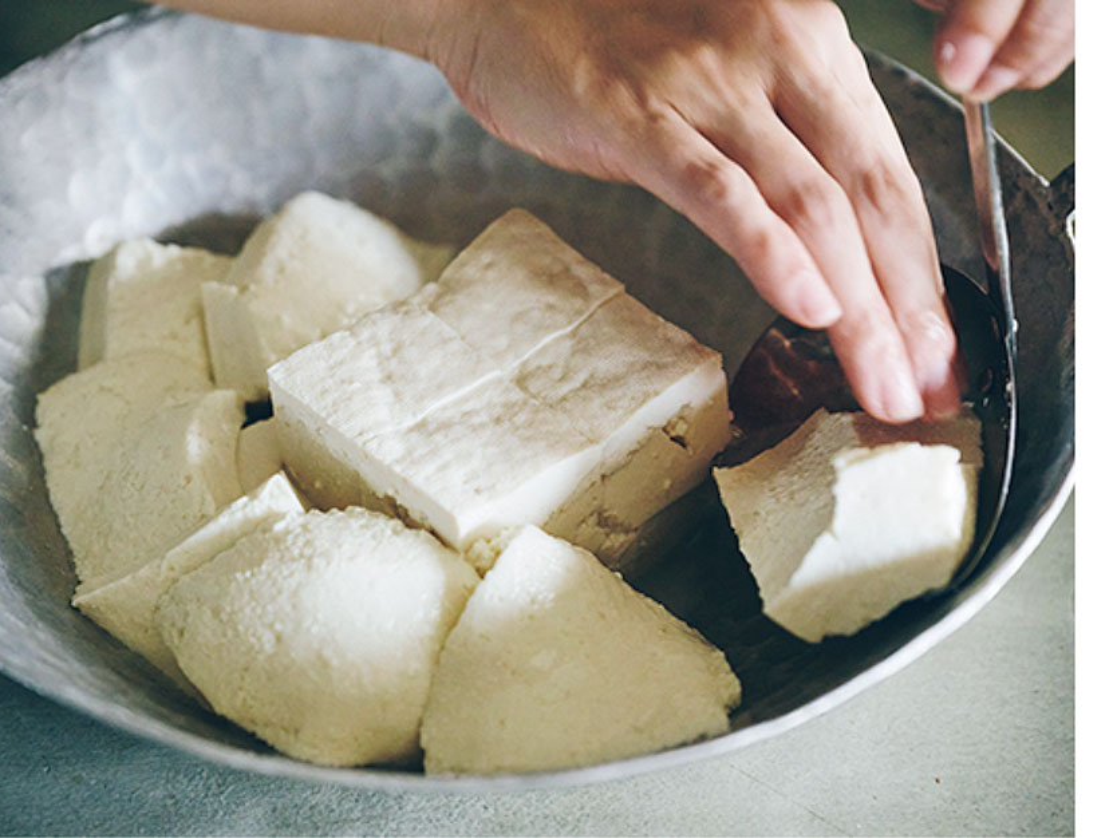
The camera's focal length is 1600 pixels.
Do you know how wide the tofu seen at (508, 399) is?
The width of the tofu seen at (508, 399) is 8.3 cm.
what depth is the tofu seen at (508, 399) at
From the viewpoint of this photo, the tofu seen at (508, 399) is 42.4 cm away.
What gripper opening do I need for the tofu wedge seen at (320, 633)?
The width across the tofu wedge seen at (320, 633) works out to 6.9 cm.
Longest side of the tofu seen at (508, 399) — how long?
The actual length of the tofu seen at (508, 399) is close to 12.1 cm.
